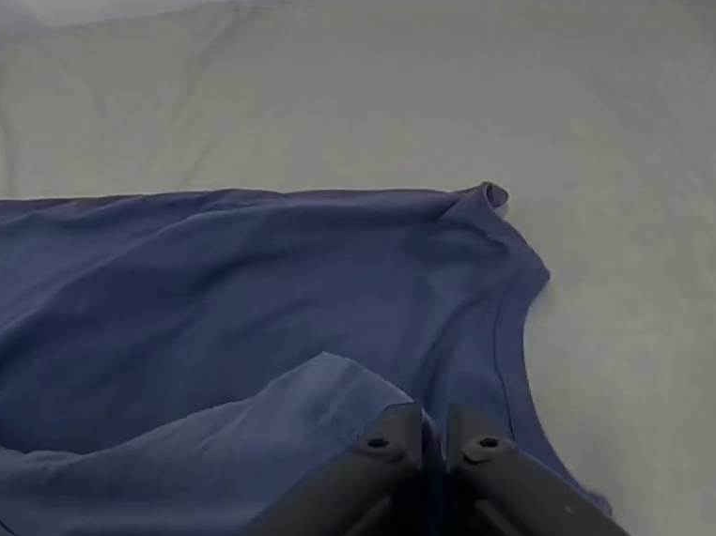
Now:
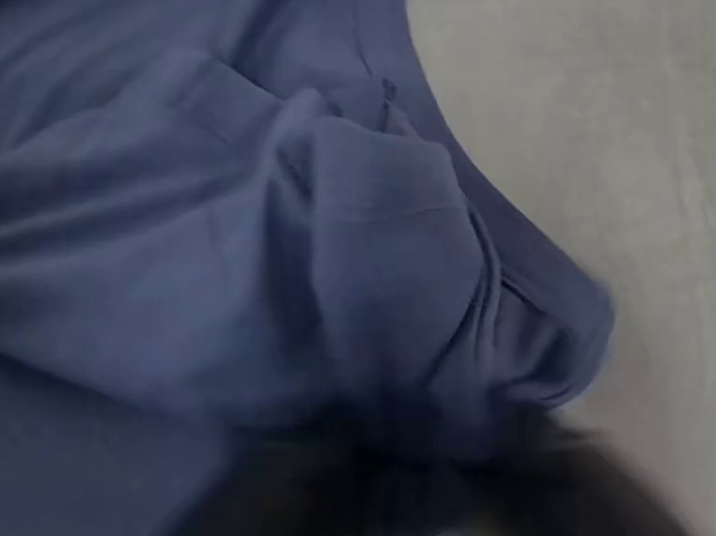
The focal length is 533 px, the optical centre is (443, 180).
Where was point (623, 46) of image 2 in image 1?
[641, 372]
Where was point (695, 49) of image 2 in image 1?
[682, 374]
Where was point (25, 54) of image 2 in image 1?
[287, 317]
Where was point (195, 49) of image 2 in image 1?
[410, 349]
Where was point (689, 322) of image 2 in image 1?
[644, 521]
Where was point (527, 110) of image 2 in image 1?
[583, 409]
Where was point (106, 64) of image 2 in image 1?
[350, 343]
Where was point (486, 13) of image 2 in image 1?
[569, 346]
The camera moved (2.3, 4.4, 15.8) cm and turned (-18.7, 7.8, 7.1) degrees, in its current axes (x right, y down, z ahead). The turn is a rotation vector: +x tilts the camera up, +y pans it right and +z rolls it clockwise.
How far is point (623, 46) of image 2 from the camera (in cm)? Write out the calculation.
Match in image 1: (641, 372)
Lens distortion: too large to triangulate
Estimated depth ≈ 16.4 cm
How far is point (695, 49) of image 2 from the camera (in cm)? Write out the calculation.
Match in image 1: (682, 374)
Lens distortion: too large to triangulate
Estimated depth ≈ 16.3 cm
